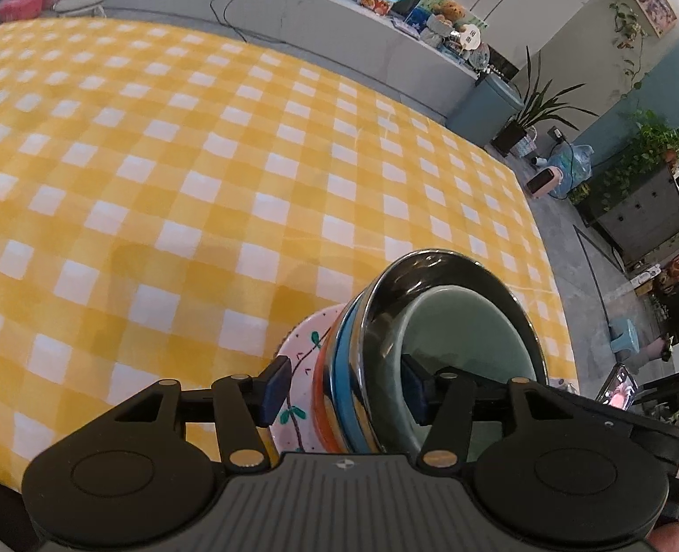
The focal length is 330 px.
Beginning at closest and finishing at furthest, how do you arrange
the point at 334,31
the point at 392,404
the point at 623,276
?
the point at 392,404
the point at 334,31
the point at 623,276

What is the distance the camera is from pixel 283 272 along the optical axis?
0.251 m

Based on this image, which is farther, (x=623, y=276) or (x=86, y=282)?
(x=623, y=276)

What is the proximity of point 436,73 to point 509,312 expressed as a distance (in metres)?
1.696

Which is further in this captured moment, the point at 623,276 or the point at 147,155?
the point at 623,276

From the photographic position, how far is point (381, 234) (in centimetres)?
32.0

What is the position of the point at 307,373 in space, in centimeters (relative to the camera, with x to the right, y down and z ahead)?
(-2.0, 6.1, 20.1)

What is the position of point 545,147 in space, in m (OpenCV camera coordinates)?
(1.512, -0.961, 1.951)

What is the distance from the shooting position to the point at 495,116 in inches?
53.84

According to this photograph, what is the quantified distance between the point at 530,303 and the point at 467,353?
30.0cm

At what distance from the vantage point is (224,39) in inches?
15.20

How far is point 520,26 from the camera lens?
125.6 centimetres

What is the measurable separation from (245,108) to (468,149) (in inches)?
15.82

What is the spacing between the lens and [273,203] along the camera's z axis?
0.914ft

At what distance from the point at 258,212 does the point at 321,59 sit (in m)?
1.501

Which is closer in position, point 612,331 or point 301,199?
point 301,199

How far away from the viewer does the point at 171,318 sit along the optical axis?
7.74 inches

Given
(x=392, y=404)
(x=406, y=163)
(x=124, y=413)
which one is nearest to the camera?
(x=124, y=413)

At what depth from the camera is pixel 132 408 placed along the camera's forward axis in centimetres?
7.3

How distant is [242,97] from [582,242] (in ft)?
8.000

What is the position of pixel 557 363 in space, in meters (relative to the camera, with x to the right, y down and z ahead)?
(0.300, 0.118, 0.369)

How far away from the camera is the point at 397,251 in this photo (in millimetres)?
319

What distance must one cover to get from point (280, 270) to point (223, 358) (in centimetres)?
8.2
